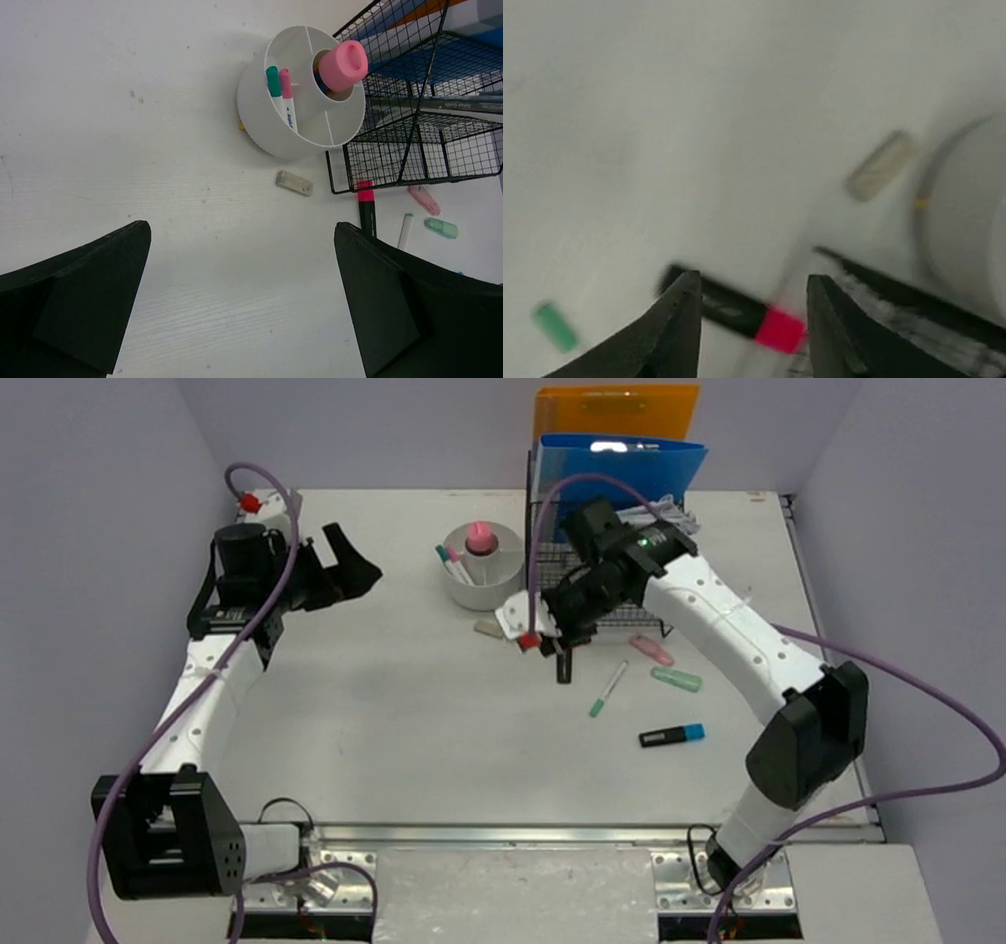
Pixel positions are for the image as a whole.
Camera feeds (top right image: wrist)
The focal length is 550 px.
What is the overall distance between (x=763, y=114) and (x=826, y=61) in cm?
5.1

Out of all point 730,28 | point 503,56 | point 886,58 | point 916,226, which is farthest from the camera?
point 916,226

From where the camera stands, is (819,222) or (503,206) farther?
(819,222)

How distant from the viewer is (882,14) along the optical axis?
0.346 m

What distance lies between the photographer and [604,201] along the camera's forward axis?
0.322m

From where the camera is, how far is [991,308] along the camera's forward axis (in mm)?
353

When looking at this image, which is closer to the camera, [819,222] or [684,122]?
[684,122]

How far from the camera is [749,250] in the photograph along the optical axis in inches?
13.95

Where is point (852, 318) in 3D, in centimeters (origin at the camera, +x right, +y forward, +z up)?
(1.9, 10.7, -2.5)

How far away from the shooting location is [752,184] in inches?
13.60

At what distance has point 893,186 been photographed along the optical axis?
1.224ft

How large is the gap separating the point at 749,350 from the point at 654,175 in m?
0.137

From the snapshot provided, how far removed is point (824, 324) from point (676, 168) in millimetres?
231

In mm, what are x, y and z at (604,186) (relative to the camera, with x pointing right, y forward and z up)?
(-87, 320, 1)

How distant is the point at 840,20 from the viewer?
1.112 feet

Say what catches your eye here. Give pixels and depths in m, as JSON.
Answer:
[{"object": "marker", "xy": [740, 311], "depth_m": 0.349}]

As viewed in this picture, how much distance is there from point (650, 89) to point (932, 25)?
0.612ft

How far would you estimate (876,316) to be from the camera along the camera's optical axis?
38.7 cm
